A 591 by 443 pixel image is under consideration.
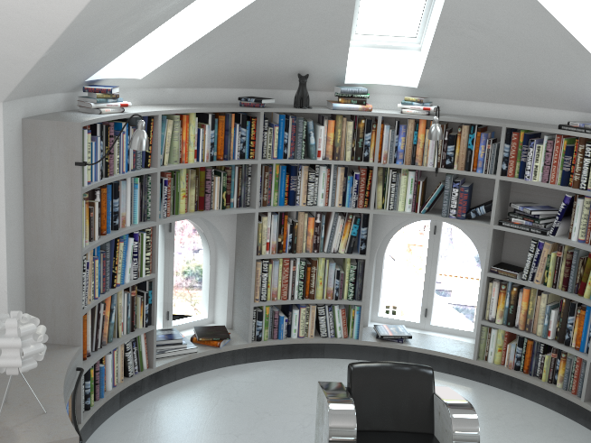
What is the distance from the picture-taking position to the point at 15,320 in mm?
3774

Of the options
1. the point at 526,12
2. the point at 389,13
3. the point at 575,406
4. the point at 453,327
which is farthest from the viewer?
the point at 453,327

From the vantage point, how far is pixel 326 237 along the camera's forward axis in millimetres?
6482

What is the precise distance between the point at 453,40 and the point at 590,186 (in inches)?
55.0

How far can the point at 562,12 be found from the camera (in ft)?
16.4

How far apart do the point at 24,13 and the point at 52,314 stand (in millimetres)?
2225

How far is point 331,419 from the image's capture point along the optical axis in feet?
14.1

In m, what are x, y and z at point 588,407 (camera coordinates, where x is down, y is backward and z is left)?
(1.32, -5.73, -2.08)

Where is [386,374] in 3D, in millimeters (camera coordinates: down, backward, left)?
(917, -4789, -541)

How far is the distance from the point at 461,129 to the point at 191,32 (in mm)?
2212

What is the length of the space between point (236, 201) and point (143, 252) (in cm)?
95

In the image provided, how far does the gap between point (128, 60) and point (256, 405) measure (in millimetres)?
2574

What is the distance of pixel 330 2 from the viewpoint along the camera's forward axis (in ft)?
17.3

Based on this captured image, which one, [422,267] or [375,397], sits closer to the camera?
[375,397]

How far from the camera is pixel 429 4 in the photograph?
5765 mm

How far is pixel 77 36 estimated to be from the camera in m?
3.54

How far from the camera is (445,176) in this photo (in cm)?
653

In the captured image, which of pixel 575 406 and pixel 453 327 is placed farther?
pixel 453 327

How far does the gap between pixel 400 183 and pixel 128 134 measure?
2253 mm

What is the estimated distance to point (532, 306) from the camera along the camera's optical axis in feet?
19.9

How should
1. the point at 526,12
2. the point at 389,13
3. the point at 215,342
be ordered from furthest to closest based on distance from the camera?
the point at 389,13
the point at 215,342
the point at 526,12

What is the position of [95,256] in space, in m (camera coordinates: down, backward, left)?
(0.22, -5.01, 1.26)

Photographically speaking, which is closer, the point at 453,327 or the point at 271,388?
the point at 271,388
